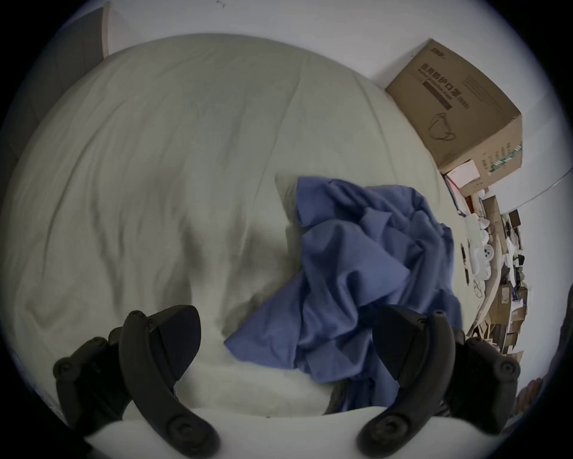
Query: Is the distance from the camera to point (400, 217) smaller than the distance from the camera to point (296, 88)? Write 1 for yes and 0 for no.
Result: 1
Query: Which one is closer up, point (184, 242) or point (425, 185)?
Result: Point (184, 242)
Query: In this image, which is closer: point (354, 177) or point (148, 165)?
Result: Point (148, 165)
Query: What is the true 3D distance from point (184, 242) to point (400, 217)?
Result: About 266 mm
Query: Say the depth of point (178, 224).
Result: About 119 mm
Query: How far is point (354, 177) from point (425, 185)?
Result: About 270 mm
